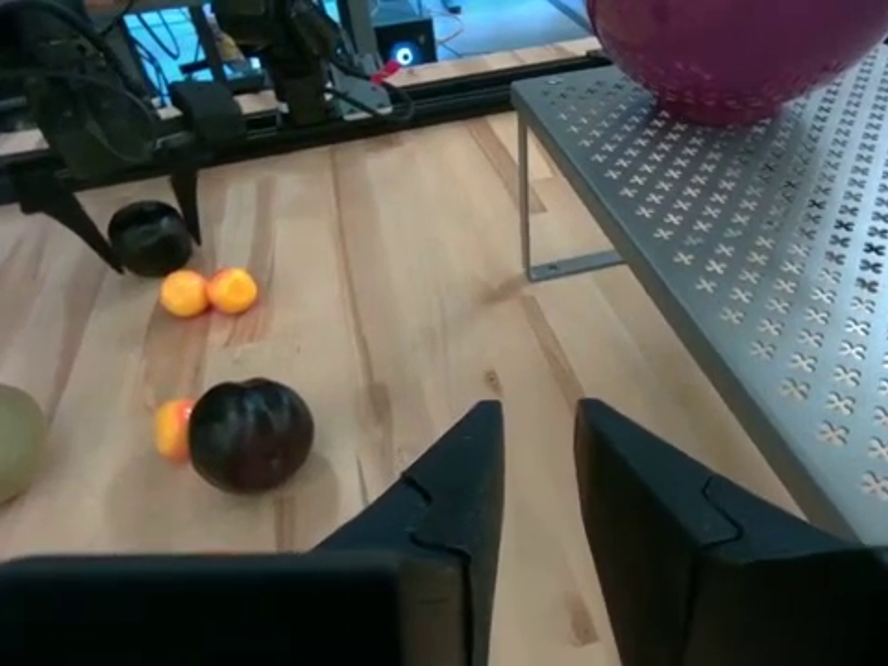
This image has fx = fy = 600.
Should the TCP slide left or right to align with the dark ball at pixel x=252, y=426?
The answer is left.
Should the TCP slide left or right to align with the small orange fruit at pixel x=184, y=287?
The answer is left.
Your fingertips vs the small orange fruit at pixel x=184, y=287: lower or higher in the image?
In the image, the fingertips appear lower than the small orange fruit at pixel x=184, y=287.
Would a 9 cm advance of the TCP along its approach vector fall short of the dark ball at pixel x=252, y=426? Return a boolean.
True
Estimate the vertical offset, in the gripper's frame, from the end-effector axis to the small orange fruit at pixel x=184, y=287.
The gripper should go 0.061 m down.
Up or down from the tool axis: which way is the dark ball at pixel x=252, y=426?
The gripper should go down.
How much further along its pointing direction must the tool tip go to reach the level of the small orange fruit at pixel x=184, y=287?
0.303 m.
